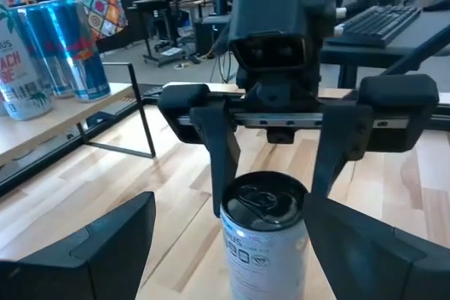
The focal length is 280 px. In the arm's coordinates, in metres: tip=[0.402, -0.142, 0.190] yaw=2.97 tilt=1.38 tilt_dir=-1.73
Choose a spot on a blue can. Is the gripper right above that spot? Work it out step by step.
Blue can: pixel (66, 18)
Going straight down, the gripper lands: below the picture
Error right in the picture ≈ -0.181 m
Error up in the picture ≈ 0.306 m
Picture right, in the arm's axes = (cos(yaw), sin(yaw)) = (cos(2.97), sin(2.97)) = (-0.985, 0.171)
Picture up, in the arm's axes = (-sin(yaw), cos(yaw)) = (-0.171, -0.985)
Move = error right × picture right + error up × picture up = -0.181 × (-0.985, 0.171) + 0.306 × (-0.171, -0.985) = (0.126, -0.332) m
New position = tip + move = (0.402, -0.142) + (0.126, -0.332) = (0.528, -0.474) m
Length of the move = √(0.126² + (-0.332)²) = 0.355 m
Lined up (within 0.02 m)? 0.355 ≥ 0.02, so no
